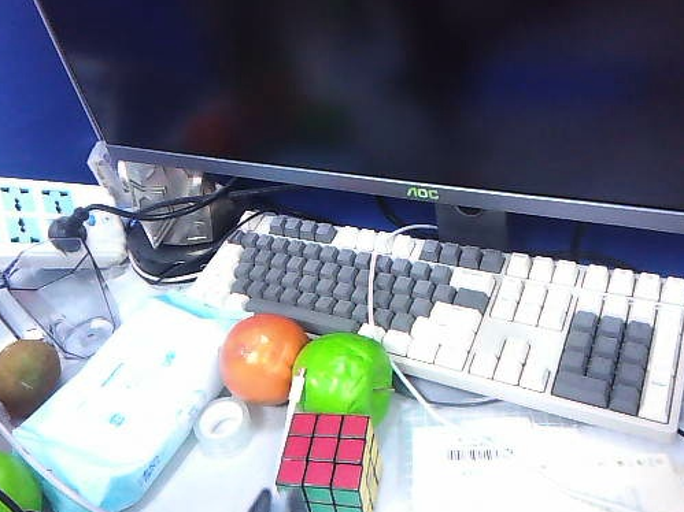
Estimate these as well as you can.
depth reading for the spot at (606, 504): 0.41 metres.
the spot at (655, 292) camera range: 0.49 metres.
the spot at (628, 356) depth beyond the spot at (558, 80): 0.11 metres.
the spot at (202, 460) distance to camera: 0.51 metres.
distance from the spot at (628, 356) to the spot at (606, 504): 0.11 metres.
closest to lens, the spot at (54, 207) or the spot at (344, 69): The spot at (344, 69).
